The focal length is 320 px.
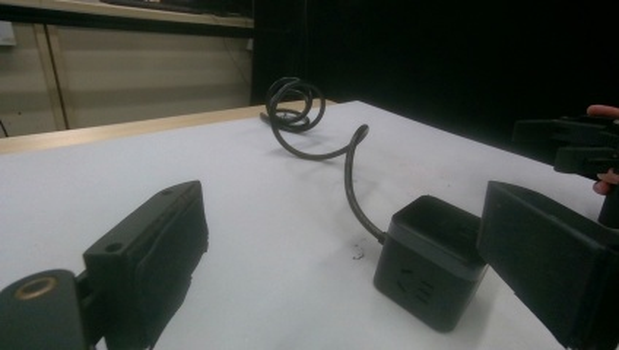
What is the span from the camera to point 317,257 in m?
0.245

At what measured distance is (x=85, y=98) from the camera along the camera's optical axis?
1.268 meters

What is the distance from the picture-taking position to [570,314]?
0.208 feet

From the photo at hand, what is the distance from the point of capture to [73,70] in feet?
3.938

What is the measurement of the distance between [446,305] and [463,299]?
0.011 m

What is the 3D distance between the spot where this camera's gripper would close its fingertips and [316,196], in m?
0.211

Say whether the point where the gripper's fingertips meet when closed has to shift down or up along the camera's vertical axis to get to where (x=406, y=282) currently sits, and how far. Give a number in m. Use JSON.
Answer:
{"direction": "down", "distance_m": 0.061}

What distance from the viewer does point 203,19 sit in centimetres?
140.6

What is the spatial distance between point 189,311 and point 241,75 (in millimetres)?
1737

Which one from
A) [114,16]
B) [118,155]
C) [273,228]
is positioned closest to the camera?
[273,228]

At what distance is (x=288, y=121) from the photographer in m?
0.469

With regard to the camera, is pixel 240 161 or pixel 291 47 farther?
pixel 291 47

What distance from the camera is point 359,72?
1200 mm

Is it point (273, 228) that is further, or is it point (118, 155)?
point (118, 155)

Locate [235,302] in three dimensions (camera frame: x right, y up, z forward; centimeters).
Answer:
(-4.6, -8.0, 19.7)

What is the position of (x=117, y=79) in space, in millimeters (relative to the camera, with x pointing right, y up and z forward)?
(-807, 403, 1320)

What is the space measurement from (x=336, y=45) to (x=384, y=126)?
856 millimetres

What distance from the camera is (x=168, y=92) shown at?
1507 millimetres

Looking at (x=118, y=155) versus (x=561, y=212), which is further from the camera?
(x=118, y=155)

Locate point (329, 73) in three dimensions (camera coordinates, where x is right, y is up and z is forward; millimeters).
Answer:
(84, 441, 1372)

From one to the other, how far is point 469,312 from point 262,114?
0.388 meters

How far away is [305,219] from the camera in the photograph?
286 mm

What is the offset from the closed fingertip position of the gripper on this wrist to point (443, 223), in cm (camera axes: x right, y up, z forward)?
(7.7, -2.4, 9.1)

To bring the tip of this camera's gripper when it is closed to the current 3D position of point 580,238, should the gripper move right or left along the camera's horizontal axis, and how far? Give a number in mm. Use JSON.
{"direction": "right", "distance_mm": 44}

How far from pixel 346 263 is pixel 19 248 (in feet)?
0.732

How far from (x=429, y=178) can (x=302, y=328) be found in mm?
280

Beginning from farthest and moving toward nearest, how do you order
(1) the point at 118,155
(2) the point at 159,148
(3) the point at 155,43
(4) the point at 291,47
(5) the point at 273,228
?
1. (4) the point at 291,47
2. (3) the point at 155,43
3. (2) the point at 159,148
4. (1) the point at 118,155
5. (5) the point at 273,228
